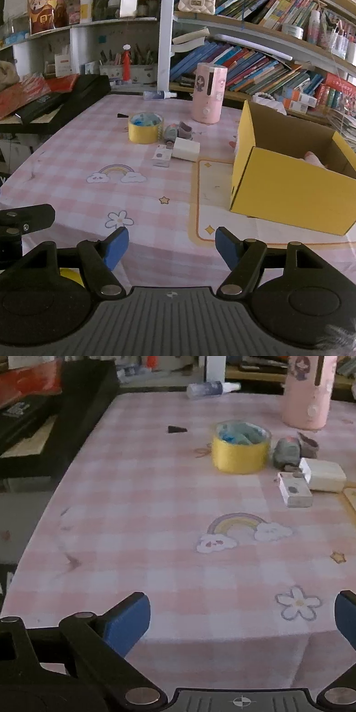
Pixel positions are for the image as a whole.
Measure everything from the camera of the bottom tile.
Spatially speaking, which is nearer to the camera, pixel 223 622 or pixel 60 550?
pixel 223 622

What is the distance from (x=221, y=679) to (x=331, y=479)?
270mm

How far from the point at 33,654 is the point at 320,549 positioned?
0.31m

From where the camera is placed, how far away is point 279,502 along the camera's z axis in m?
0.39

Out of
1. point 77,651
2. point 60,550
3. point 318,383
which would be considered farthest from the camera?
point 318,383

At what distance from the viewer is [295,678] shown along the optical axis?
0.29 meters

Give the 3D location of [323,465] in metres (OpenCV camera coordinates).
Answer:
(0.183, -0.087, 0.398)

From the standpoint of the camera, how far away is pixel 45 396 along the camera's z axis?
0.54 meters

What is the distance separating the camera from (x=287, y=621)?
0.871 ft

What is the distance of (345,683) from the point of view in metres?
0.06

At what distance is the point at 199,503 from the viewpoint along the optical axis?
15.39 inches

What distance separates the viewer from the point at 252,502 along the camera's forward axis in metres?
0.39

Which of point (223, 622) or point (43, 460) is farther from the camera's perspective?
point (43, 460)

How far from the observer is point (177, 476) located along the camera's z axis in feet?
1.43

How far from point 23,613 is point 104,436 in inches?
13.58

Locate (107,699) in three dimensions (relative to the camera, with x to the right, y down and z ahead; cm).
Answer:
(-1.7, 3.6, 6.7)

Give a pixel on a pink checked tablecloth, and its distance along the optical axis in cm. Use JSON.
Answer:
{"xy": [160, 528], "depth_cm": 36.2}

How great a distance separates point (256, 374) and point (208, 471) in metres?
0.39
